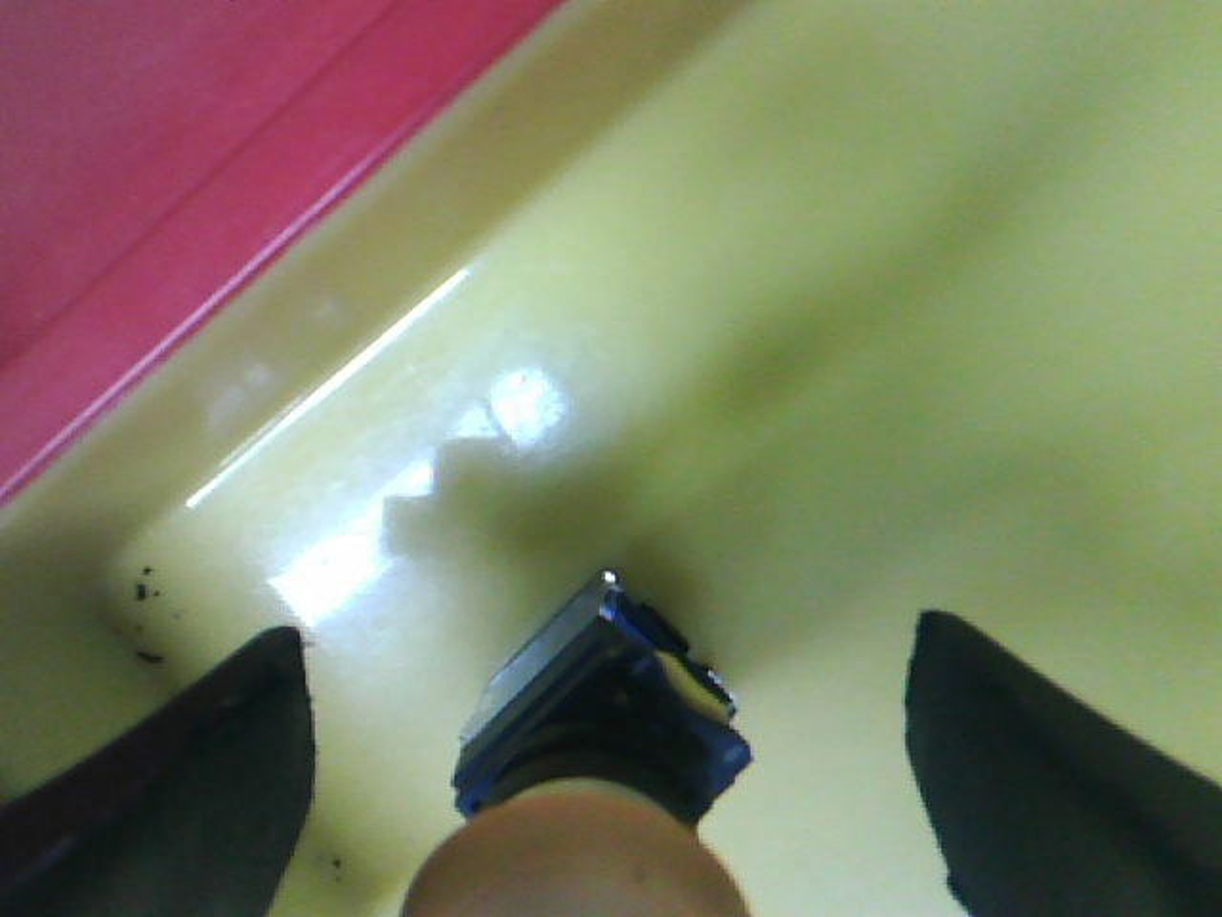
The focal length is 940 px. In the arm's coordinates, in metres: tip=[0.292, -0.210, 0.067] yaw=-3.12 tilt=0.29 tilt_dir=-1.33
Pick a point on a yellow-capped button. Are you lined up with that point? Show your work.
Yellow-capped button: pixel (602, 734)
Going straight down, the gripper lands at: (635, 652)
Gap right in the picture ≈ -0.004 m
Gap up in the picture ≈ -0.012 m
Picture right, in the arm's axes = (cos(yaw), sin(yaw)) = (cos(-3.12), sin(-3.12)) = (-1.000, -0.022)
Picture up, in the arm's axes = (-sin(yaw), cos(yaw)) = (0.022, -1.000)
Move = gap right · picture right + gap up · picture up = -0.004 · (-1.000, -0.022) + (-0.012) · (0.022, -1.000) = (0.004, 0.012) m
Goal = tip + move = (0.292, -0.210) + (0.004, 0.012) = (0.296, -0.198) m
Length of the move = √(0.004² + 0.012²) = 0.013 m
Lined up (within 0.02 m)? 0.013 < 0.02, so yes
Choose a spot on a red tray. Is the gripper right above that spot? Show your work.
Red tray: pixel (174, 172)
Going straight down, the gripper lands at: (635, 652)
Gap right in the picture ≈ -0.078 m
Gap up in the picture ≈ 0.075 m
Picture right, in the arm's axes = (cos(yaw), sin(yaw)) = (cos(-3.12), sin(-3.12)) = (-1.000, -0.022)
Picture up, in the arm's axes = (-sin(yaw), cos(yaw)) = (0.022, -1.000)
Move = gap right · picture right + gap up · picture up = -0.078 · (-1.000, -0.022) + 0.075 · (0.022, -1.000) = (0.080, -0.073) m
Goal = tip + move = (0.292, -0.210) + (0.080, -0.073) = (0.372, -0.283) m
Length of the move = √(0.080² + (-0.073)²) = 0.108 m
Lined up (within 0.02 m)? 0.108 ≥ 0.02, so no
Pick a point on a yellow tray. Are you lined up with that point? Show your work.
Yellow tray: pixel (860, 344)
Going straight down, the gripper lands at: (635, 652)
Gap right in the picture ≈ 0.039 m
Gap up in the picture ≈ 0.043 m
Picture right, in the arm's axes = (cos(yaw), sin(yaw)) = (cos(-3.12), sin(-3.12)) = (-1.000, -0.022)
Picture up, in the arm's axes = (-sin(yaw), cos(yaw)) = (0.022, -1.000)
Move = gap right · picture right + gap up · picture up = 0.039 · (-1.000, -0.022) + 0.043 · (0.022, -1.000) = (-0.038, -0.044) m
Goal = tip + move = (0.292, -0.210) + (-0.038, -0.044) = (0.254, -0.254) m
Length of the move = √((-0.038)² + (-0.044)²) = 0.058 m
Lined up (within 0.02 m)? 0.058 ≥ 0.02, so no
